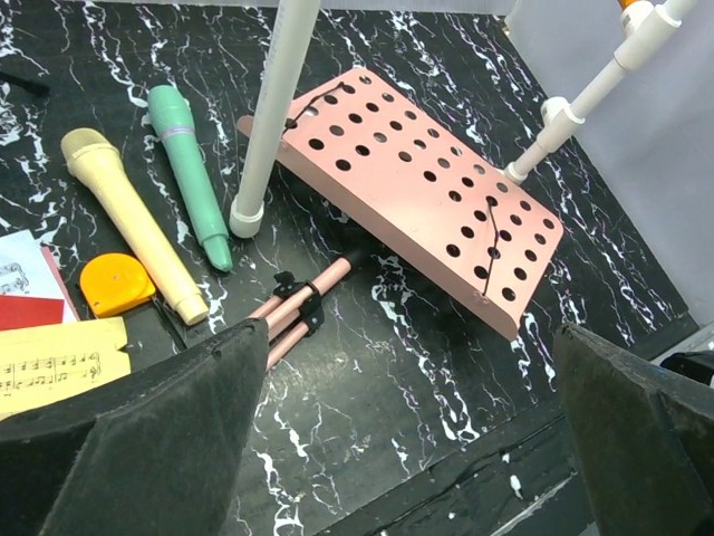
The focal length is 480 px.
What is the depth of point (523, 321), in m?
0.67
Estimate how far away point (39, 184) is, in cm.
49.2
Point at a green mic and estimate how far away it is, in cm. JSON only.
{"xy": [170, 116], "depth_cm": 54.4}
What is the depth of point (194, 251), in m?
0.53
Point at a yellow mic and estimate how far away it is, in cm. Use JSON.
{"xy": [95, 164], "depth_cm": 48.3}
